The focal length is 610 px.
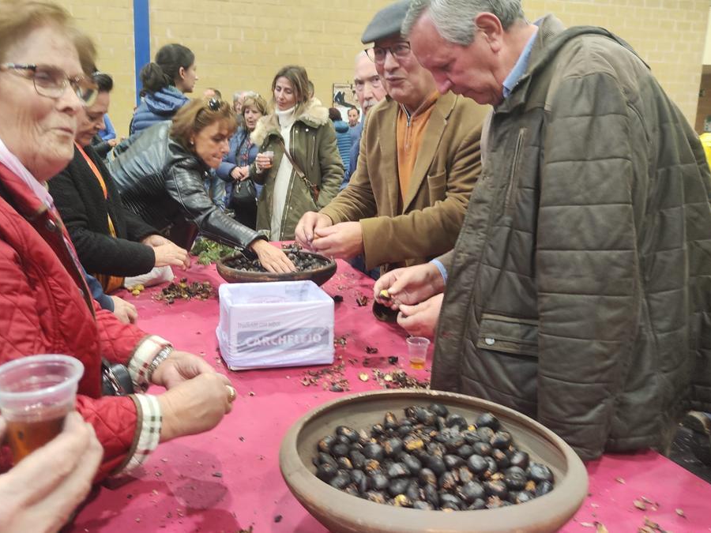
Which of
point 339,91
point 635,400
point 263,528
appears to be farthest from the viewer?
point 339,91

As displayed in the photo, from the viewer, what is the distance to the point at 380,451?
46.1 inches

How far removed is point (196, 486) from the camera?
126 cm

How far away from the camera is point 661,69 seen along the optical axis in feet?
33.9

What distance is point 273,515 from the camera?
3.85 feet

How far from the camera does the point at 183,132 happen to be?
319cm

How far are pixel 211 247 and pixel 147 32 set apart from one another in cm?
490

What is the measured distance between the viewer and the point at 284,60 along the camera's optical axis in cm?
799

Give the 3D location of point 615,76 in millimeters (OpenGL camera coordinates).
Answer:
(565, 414, -1378)

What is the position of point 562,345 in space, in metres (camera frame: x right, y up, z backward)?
(0.45, -0.17, -1.38)

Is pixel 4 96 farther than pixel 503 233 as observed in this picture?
No

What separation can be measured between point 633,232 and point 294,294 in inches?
46.0

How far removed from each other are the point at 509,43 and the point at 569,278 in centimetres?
73

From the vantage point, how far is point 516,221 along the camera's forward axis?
5.02 ft

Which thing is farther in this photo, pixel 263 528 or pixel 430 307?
pixel 430 307

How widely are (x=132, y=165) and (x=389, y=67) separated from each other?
1.53 metres

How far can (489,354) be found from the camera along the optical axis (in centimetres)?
158

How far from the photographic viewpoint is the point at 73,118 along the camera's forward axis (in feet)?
4.30

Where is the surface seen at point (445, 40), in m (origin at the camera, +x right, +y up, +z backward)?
(0.25, 0.63, -1.73)

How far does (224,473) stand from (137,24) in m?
7.15

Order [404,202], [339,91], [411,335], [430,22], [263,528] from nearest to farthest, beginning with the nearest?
[263,528] < [430,22] < [411,335] < [404,202] < [339,91]

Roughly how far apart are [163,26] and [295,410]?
6937 millimetres
